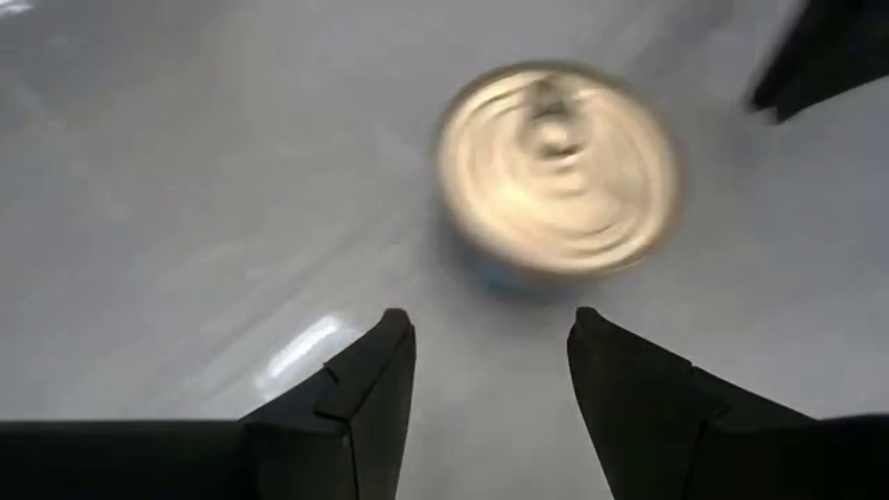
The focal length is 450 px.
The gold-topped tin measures 8.5 cm across.
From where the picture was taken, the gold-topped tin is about 15.5 cm away.
